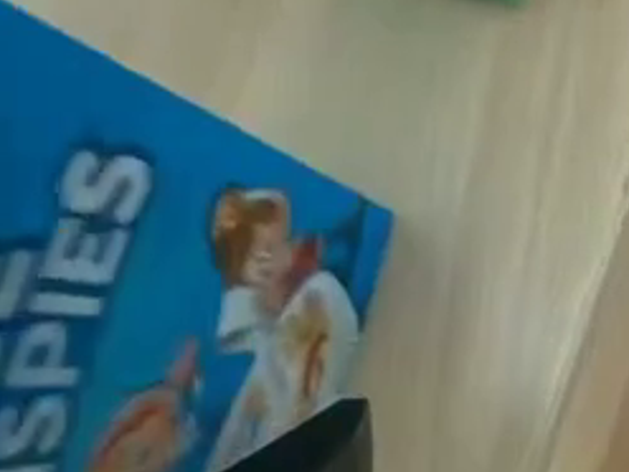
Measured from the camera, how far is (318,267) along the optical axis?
14.4 cm

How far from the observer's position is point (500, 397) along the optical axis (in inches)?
6.01

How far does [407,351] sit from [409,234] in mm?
24

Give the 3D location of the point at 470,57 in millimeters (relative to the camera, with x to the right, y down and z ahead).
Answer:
(32, -37, 168)

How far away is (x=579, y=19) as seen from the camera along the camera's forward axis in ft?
0.521

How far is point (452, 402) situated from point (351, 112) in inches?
2.57

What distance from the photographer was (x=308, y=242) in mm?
140

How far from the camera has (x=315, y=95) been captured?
0.184 meters

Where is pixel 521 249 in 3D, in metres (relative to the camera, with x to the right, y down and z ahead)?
(0.040, 0.003, 0.156)

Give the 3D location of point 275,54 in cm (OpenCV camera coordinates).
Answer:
(-0.8, -4.0, 19.1)

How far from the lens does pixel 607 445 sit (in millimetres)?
279

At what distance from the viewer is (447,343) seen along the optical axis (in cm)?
16.0

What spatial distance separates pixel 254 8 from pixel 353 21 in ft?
0.084

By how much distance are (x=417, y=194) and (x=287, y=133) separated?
34mm

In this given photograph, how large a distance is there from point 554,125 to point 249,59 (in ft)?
0.239

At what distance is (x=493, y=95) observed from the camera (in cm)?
16.5

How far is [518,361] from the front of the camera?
152mm
